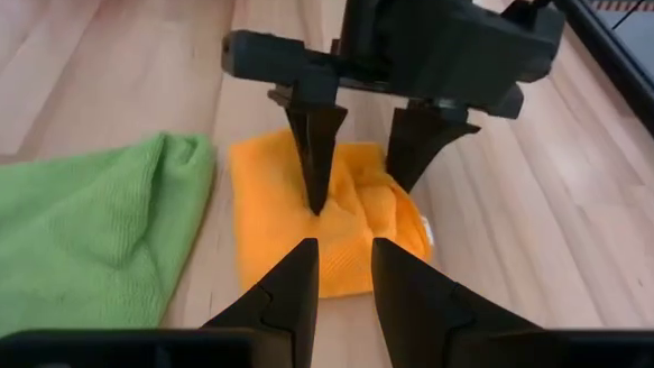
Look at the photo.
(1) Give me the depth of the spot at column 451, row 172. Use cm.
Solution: 29.0 cm from the camera.
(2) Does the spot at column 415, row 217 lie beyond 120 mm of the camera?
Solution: yes
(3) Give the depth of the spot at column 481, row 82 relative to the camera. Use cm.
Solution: It's about 17.6 cm away.
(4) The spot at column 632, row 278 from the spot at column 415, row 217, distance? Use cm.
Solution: I'd say 16.1 cm.
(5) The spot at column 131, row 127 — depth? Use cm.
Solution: I'd estimate 28.3 cm.
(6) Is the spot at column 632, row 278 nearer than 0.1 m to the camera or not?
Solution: no
